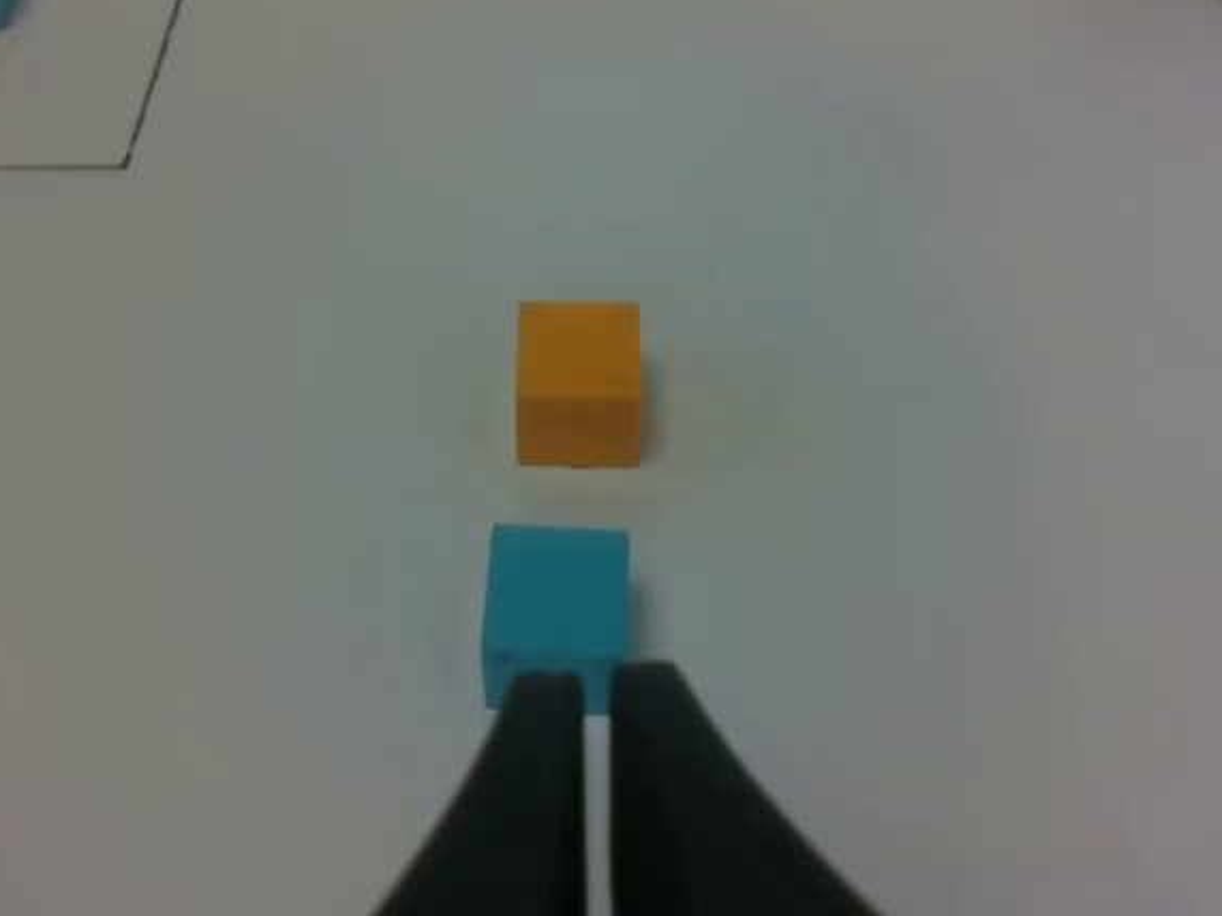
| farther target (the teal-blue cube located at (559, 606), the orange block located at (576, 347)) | The orange block. |
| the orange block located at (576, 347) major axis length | 0.055 m. |
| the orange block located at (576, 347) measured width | 0.039 m. |
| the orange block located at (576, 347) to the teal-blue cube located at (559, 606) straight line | 0.095 m. |
